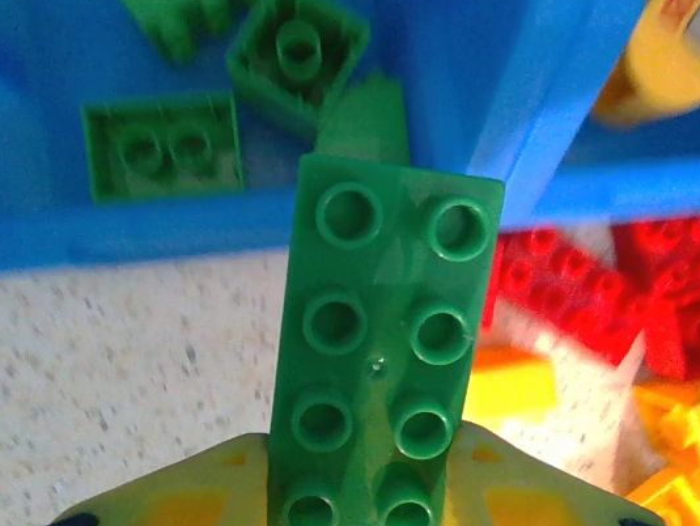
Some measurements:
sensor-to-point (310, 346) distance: 8.1cm
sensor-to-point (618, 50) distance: 9.8cm
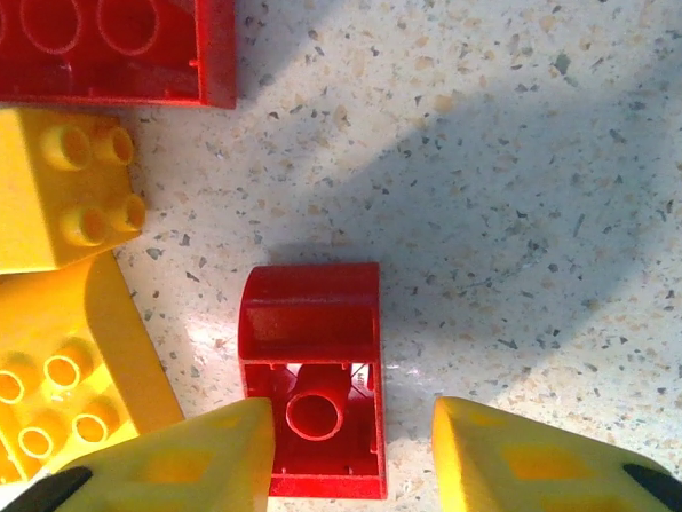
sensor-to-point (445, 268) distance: 11.3cm
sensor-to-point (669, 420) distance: 11.6cm
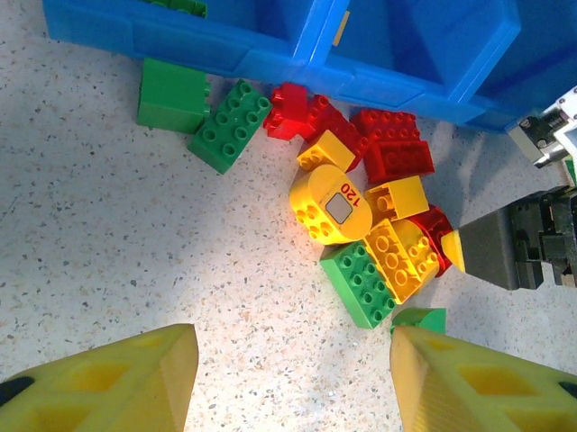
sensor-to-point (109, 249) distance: 21.3cm
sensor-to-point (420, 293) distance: 31.8cm
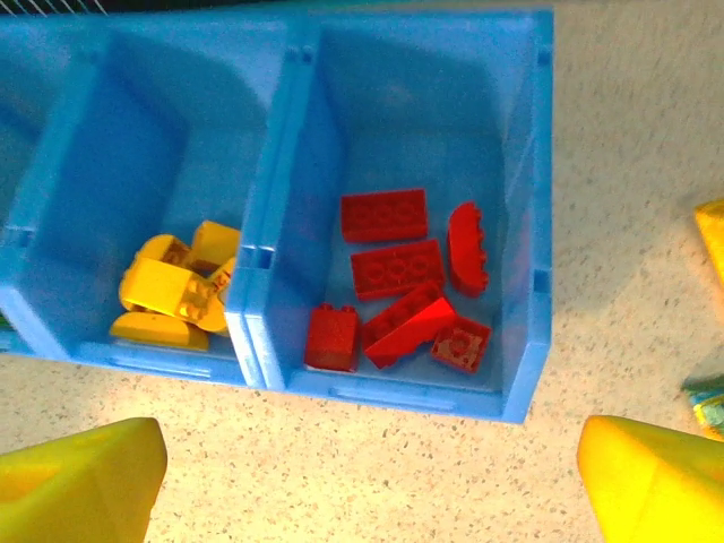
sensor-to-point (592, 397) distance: 29.7cm
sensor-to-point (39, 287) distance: 26.7cm
